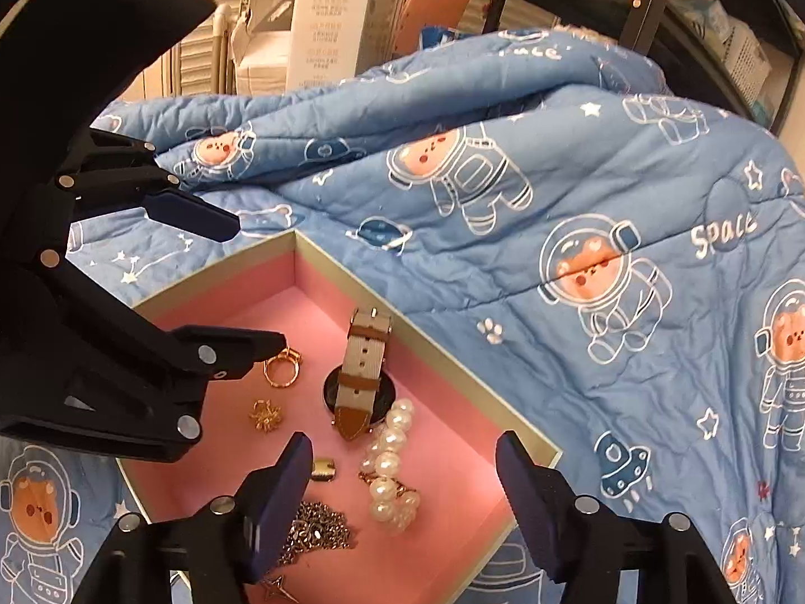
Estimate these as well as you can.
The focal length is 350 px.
Would turning the camera right swing it toward or away from the star pendant at <280, 589>? Away from
Trimming the image upward from its lower edge, which of the watch at <367, 354> or the star pendant at <280, 589> is the first to be trimmed off? The star pendant
